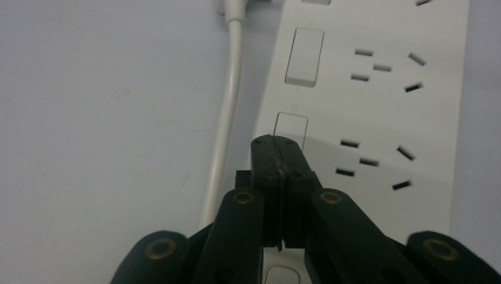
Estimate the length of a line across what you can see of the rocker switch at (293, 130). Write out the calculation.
Physical span ≈ 1.4 cm
Opposite edges: (274, 127), (305, 133)
Apparent span = sqrt((305 - 274)^2 + (133 - 127)^2) = 32 px
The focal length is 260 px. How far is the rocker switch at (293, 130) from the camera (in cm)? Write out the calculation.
Depth = focal length * physical span / apparent span = 260 * 1.4 / 32 = 11.4 cm
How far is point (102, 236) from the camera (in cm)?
14.3
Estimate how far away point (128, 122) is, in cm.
15.4
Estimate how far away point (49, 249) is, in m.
0.145
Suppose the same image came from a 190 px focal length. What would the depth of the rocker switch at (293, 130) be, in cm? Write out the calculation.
Depth = focal length * physical span / apparent span = 190 * 1.4 / 32 = 8.3 cm
